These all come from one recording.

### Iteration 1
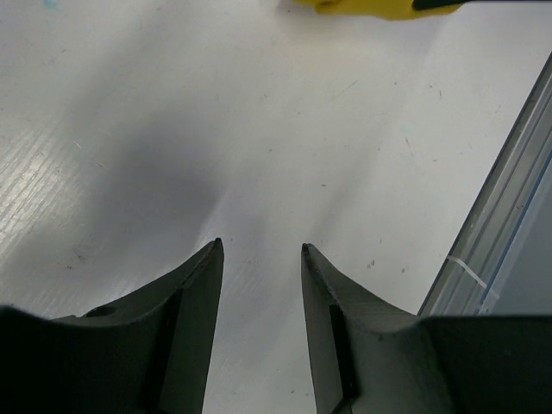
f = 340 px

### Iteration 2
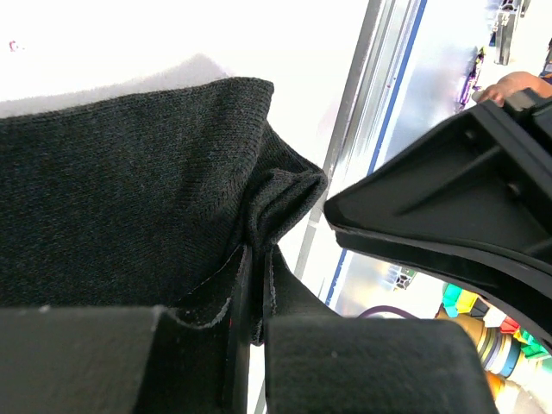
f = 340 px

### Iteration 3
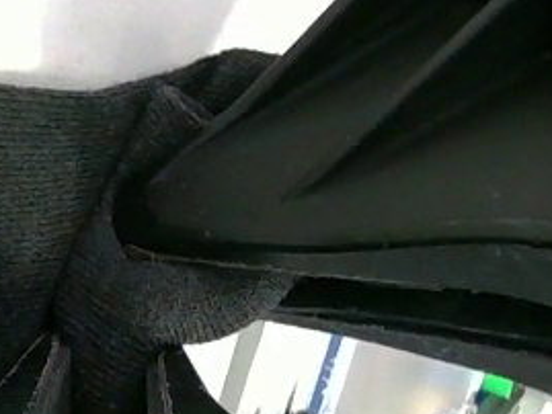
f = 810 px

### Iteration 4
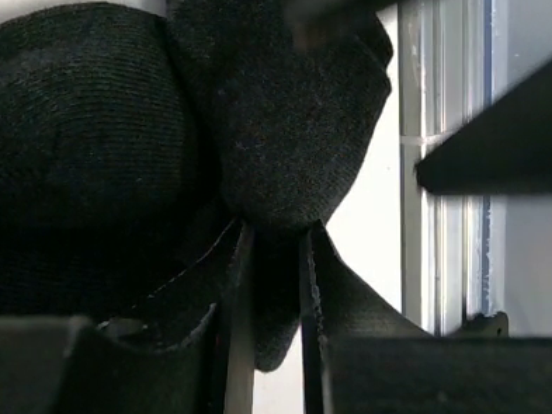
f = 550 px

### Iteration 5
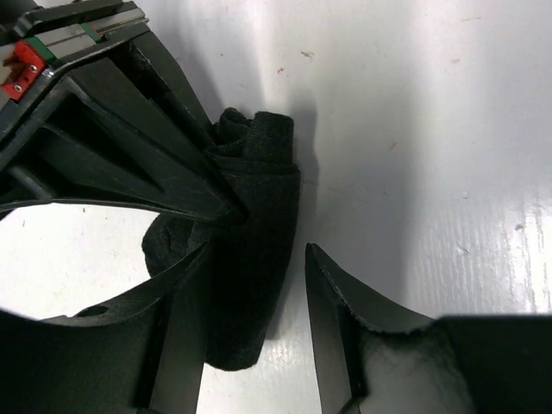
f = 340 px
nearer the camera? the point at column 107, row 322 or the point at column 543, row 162 It looks like the point at column 107, row 322 is nearer.
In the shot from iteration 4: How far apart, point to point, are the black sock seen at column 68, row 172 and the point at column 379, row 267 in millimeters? It comes to 153 millimetres.
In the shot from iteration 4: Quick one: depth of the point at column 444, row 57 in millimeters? The depth is 249 millimetres.
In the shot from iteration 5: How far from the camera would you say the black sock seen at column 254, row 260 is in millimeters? About 142 millimetres.
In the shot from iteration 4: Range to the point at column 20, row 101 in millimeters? It's 103 millimetres away.
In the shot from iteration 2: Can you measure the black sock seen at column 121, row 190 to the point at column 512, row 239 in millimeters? The distance is about 135 millimetres.
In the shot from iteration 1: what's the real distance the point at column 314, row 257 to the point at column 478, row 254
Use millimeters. Close to 306 millimetres.
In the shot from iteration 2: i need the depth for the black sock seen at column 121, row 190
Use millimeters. I'd estimate 83 millimetres.
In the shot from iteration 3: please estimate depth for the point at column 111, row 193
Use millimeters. Somewhere near 141 millimetres.
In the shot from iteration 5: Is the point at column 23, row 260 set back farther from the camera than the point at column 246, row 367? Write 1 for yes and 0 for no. 1
